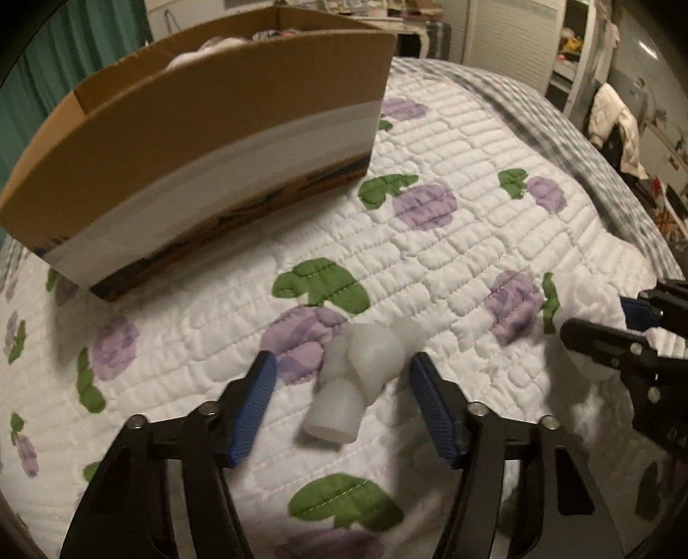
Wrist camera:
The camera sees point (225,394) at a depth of 8.0 cm.
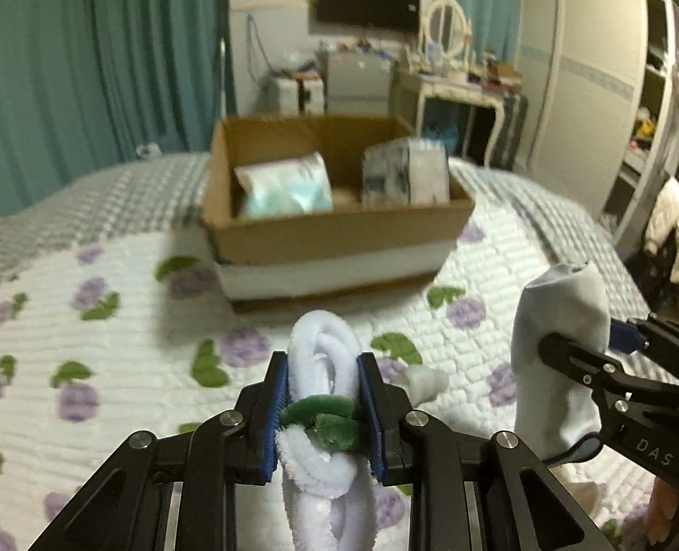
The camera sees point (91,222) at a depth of 31.7 cm.
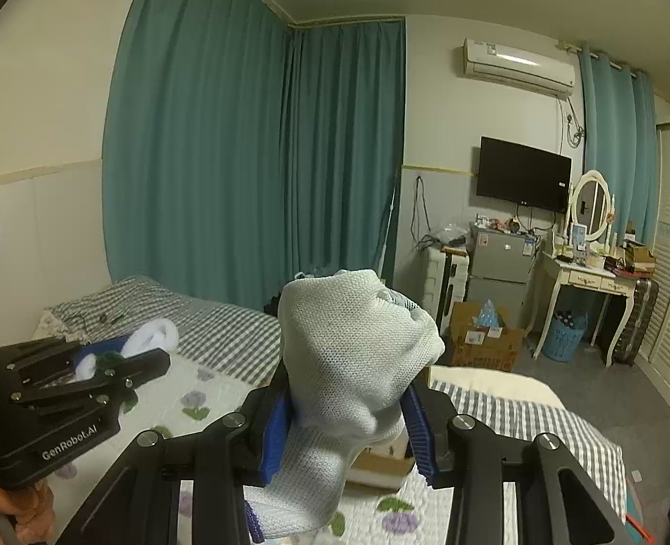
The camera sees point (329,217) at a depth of 232.9 cm.
